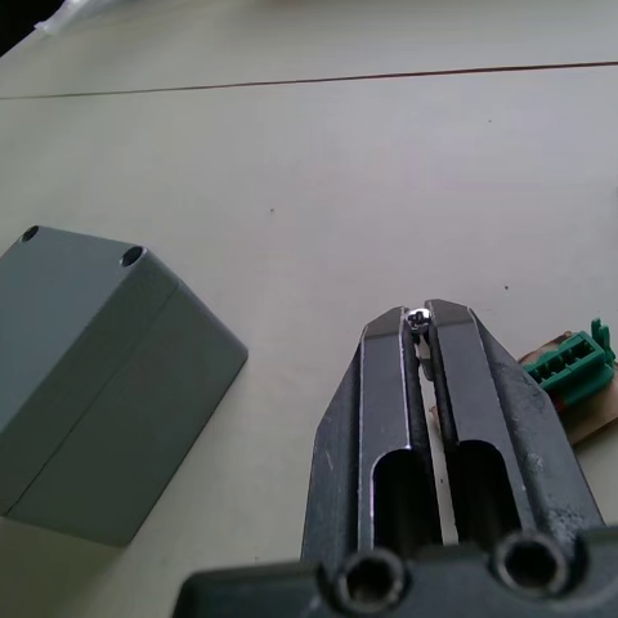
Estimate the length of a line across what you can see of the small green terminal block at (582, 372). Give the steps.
Physical span ≈ 1.4 cm
Opposite edges: (563, 343), (595, 391)
Apparent span = √((595 − 563)² + (391 − 343)²) = 58 px
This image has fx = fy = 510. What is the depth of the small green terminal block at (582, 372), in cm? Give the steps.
Distance = focal length × physical span / apparent span = 510 × 1.4 / 58 = 12.3 cm
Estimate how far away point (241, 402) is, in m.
0.16
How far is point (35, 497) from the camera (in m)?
0.12
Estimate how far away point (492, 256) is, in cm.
15.9
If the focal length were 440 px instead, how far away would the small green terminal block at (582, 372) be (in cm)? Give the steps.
Distance = focal length × physical span / apparent span = 440 × 1.4 / 58 = 10.6 cm
